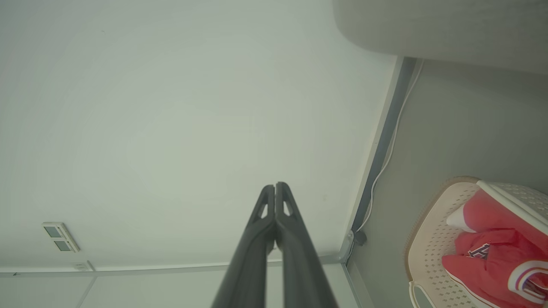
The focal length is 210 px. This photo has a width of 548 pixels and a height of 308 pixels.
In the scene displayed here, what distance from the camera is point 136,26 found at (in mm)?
540

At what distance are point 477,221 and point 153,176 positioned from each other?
89.3 cm

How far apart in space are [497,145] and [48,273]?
5.944 ft

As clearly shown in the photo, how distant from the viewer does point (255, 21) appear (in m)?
0.58

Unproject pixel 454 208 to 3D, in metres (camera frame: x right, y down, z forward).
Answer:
(0.362, 0.077, 0.408)

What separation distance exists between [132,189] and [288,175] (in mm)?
584

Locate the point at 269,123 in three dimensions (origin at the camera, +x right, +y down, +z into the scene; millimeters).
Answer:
(-12, -159, 716)

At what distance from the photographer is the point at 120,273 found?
101.6cm

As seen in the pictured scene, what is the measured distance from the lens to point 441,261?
48.8 centimetres

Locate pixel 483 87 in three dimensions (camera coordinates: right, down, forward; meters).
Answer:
(0.476, -0.187, 0.453)

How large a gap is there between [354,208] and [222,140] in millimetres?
632

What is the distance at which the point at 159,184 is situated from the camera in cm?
77.2

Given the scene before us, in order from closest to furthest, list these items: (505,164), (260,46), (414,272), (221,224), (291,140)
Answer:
(505,164) → (414,272) → (260,46) → (291,140) → (221,224)

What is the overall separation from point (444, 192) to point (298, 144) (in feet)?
1.52

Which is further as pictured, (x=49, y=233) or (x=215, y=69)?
(x=49, y=233)

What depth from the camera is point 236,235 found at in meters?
0.93

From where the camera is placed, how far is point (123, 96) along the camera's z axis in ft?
2.02

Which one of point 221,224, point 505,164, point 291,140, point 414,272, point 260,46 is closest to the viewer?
point 505,164

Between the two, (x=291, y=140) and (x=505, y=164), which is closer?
(x=505, y=164)

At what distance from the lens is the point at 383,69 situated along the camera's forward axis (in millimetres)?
682

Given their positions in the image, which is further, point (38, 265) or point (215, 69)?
point (38, 265)

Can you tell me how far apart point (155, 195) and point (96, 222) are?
0.29 meters

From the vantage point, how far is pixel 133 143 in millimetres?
688
